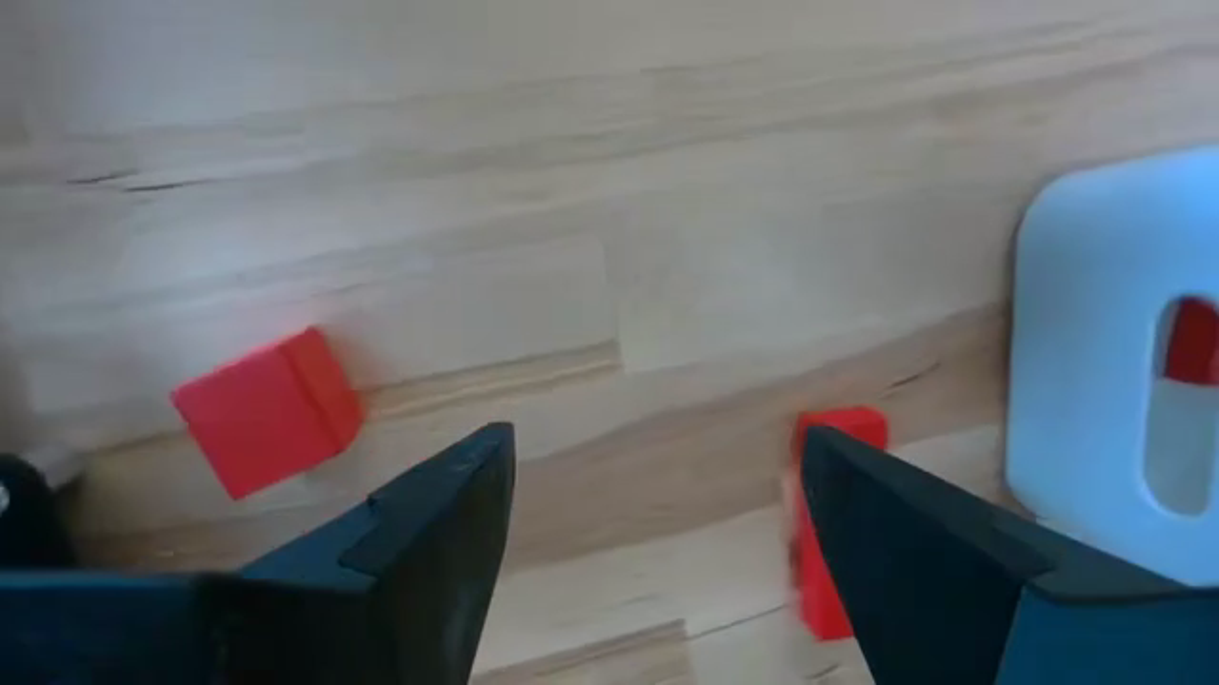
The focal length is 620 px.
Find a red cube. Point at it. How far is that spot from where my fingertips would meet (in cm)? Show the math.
Where the fingertips would meet: pixel (671, 456), depth ≈ 11.0 cm
Red cube: pixel (273, 411), depth ≈ 14.8 cm
Ahead = object depth - fingertip depth = 14.8 - 11.0 = 3.8 cm
Right of the fingertips ≈ -9.2 cm
Down from the fingertips ≈ -0.4 cm
Straight-line distance = √(ahead² + right² + down²) = √(3.8² + (-9.2)² + (-0.4)²) = 10.0 cm
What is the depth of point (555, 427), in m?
0.193
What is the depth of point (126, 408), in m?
0.170
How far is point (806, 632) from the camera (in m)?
0.224
